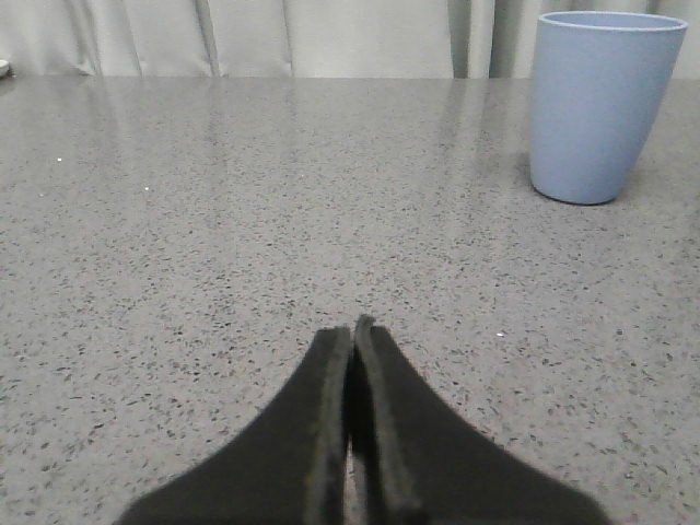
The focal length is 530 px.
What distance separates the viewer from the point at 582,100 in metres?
0.30

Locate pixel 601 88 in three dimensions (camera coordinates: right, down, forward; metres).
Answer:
(0.135, -0.081, 0.293)

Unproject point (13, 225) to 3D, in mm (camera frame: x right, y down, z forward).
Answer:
(-195, -7, 313)

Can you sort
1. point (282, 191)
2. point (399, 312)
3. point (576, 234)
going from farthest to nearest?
point (282, 191)
point (576, 234)
point (399, 312)

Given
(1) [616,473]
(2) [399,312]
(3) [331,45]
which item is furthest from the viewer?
(3) [331,45]

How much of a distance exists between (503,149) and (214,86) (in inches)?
13.61

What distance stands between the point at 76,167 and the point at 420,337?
300 mm

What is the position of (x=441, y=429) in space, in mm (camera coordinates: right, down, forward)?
(13, 27, 76)

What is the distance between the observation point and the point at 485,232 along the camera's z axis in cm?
30.7

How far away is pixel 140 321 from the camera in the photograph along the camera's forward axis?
0.23 metres

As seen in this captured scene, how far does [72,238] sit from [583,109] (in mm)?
294

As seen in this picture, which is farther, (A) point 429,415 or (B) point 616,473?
(B) point 616,473

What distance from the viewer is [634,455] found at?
17.4 centimetres

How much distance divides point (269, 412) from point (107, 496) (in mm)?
112

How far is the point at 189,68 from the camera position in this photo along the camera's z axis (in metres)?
0.65

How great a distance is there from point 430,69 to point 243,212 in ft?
1.35

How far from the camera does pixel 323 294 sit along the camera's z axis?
25.2 cm

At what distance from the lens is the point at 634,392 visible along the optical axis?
19.8 centimetres

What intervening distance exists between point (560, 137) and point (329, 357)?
265 mm

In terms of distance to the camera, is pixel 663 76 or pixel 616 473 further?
pixel 663 76

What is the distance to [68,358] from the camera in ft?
0.70

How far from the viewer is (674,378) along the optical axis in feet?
0.67

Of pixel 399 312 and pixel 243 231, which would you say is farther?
pixel 243 231
